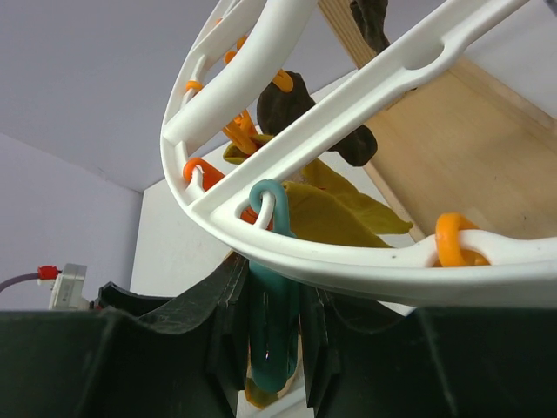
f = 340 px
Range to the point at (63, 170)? 95.8 centimeters
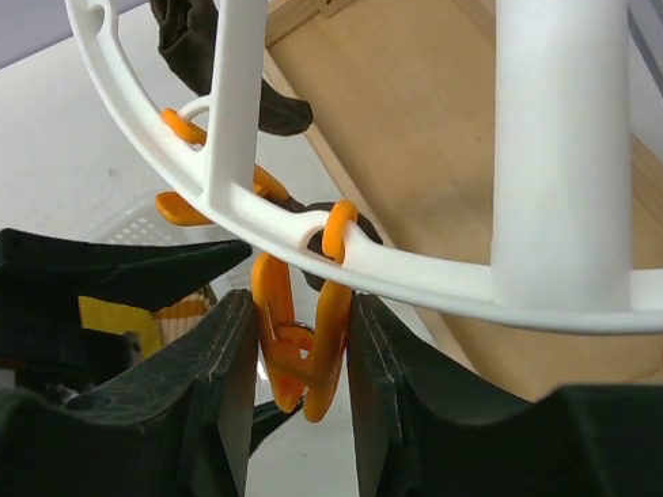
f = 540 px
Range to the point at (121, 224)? 54.2 centimeters
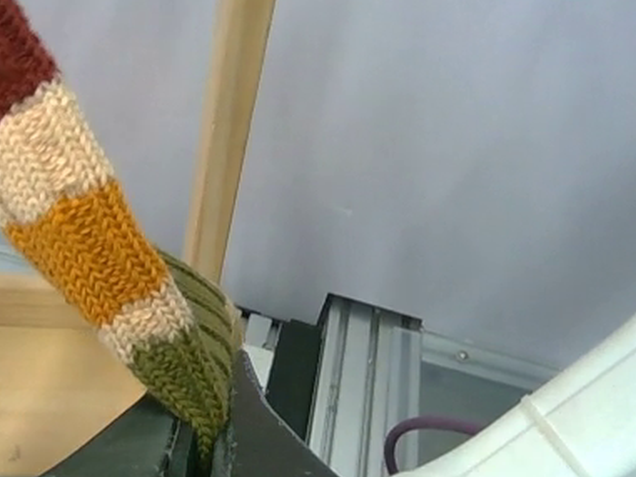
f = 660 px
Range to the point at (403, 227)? 57.9 centimeters
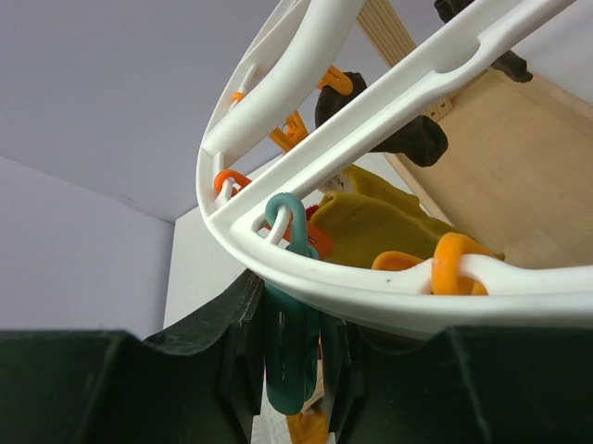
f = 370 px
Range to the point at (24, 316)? 75.7 centimeters
